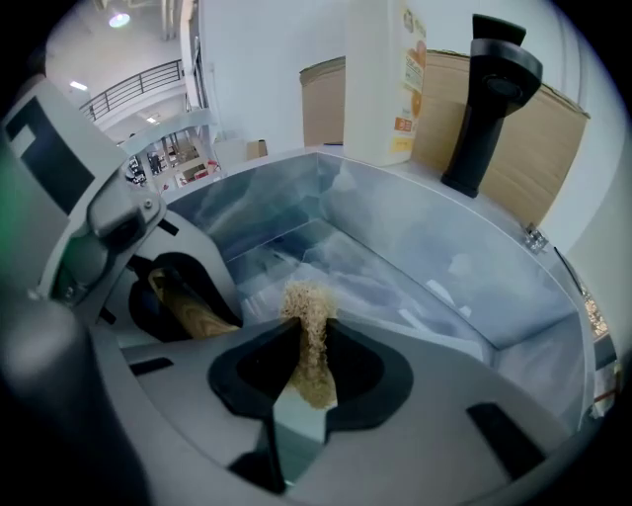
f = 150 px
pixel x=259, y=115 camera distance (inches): 22.0
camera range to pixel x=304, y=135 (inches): 16.7
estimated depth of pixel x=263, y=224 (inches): 9.3
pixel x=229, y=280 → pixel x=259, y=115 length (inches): 32.9
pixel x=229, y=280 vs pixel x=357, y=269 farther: pixel x=357, y=269
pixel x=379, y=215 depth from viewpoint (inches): 7.7
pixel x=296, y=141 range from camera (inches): 18.9
